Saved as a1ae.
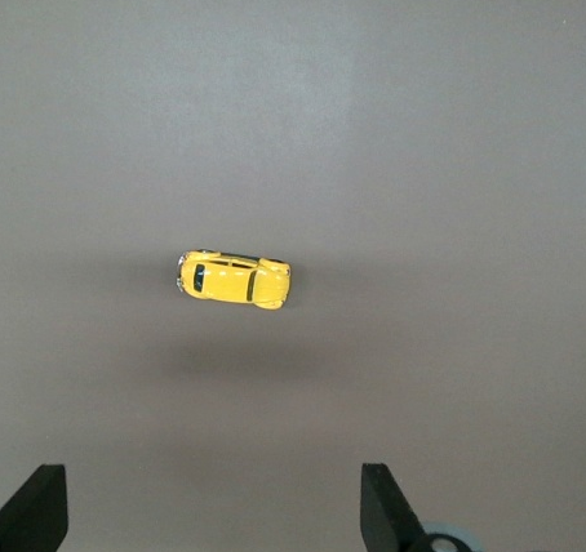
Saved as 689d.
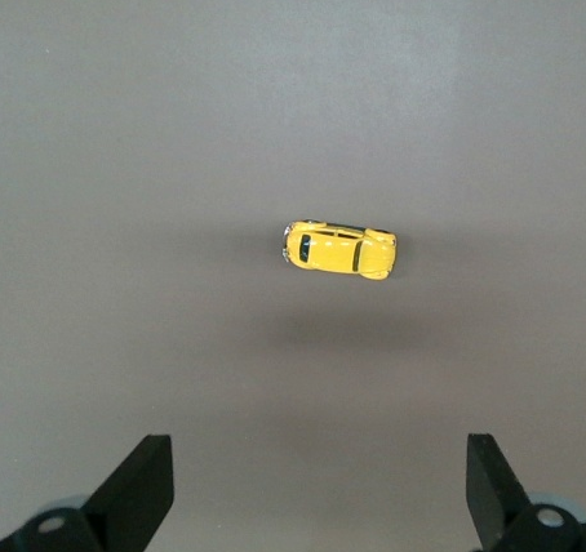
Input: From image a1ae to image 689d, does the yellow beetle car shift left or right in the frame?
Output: right
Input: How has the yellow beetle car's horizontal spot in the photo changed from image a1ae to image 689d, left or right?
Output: right
